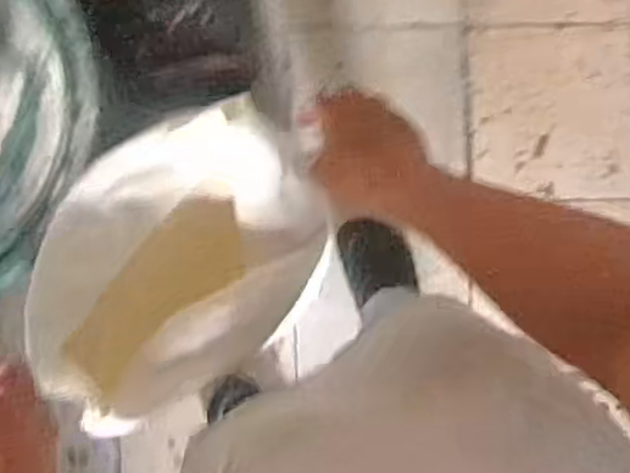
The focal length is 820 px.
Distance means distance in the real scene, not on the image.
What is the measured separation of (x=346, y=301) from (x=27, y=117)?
687mm

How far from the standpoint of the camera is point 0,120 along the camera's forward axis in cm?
85.8

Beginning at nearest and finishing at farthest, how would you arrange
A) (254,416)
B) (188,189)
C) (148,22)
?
(254,416) < (188,189) < (148,22)

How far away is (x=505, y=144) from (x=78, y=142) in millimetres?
819

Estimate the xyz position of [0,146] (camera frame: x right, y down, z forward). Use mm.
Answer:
(-330, -94, 867)

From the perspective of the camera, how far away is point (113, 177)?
82.5 cm

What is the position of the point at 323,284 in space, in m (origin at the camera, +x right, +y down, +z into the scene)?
(0.015, 0.083, 1.410)

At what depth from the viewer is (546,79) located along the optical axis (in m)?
1.43

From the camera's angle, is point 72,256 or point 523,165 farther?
point 523,165

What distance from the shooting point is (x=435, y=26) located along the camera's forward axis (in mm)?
1424

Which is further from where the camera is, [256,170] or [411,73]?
[411,73]

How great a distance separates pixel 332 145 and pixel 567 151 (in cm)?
93.7

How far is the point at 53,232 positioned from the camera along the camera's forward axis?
816mm

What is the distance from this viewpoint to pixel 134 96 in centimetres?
114.7

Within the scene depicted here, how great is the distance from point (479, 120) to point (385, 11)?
25.2 cm

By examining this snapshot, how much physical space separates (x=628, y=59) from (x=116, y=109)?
2.944ft

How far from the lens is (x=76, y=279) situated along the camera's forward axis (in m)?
0.83

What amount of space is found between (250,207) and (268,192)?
28 mm

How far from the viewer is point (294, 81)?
1.44 meters

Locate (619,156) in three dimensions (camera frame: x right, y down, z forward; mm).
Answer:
(545, -143, 1445)

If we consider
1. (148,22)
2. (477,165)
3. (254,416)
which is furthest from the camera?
(477,165)

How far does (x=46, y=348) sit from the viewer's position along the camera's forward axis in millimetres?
820

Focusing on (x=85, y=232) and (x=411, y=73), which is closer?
(x=85, y=232)
